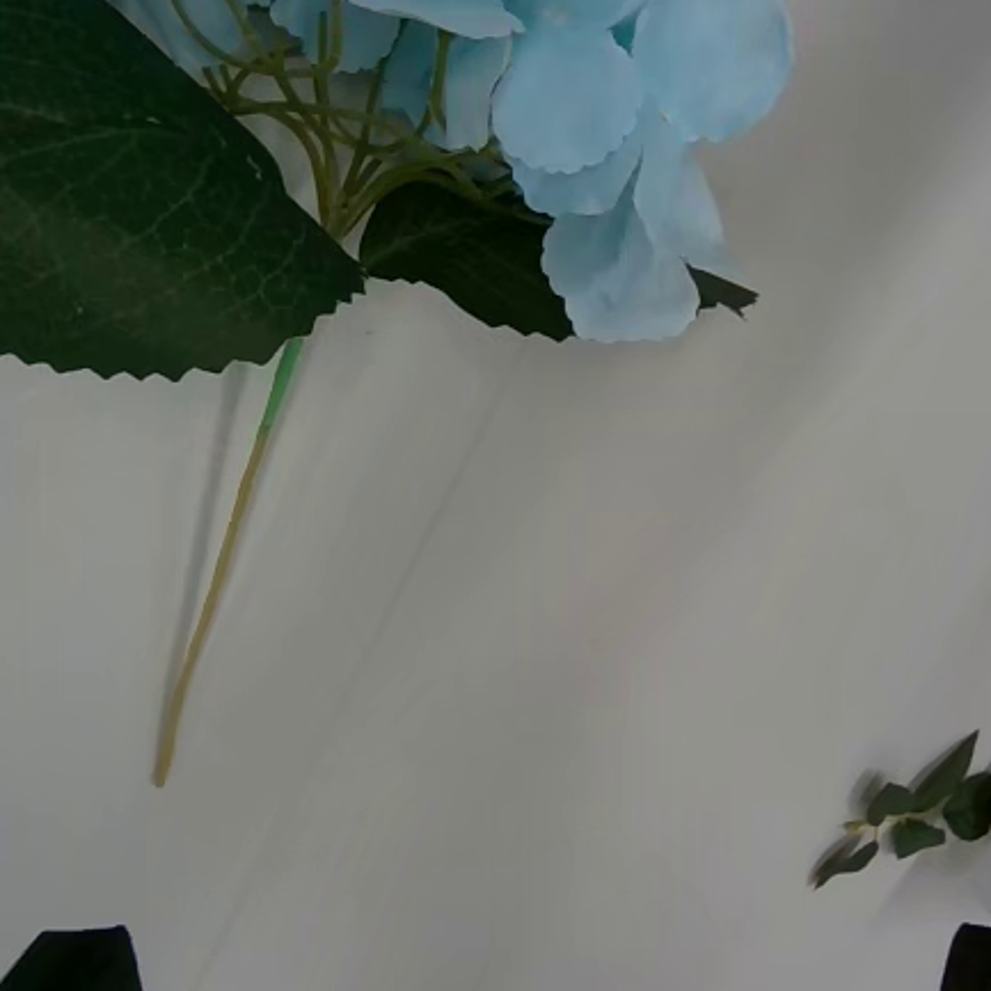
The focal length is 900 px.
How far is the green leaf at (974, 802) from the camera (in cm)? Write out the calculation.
Real size ≈ 4.3 cm
Edge pixels: (958, 835), (990, 772)
Apparent size = √((990 − 958)² + (835 − 772)²) = 71 px
Distance = focal length × real size / apparent size = 900 × 4.3 / 71 = 54.5 cm
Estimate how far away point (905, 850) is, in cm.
53.8
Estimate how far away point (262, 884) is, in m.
0.326
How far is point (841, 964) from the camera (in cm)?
59.7
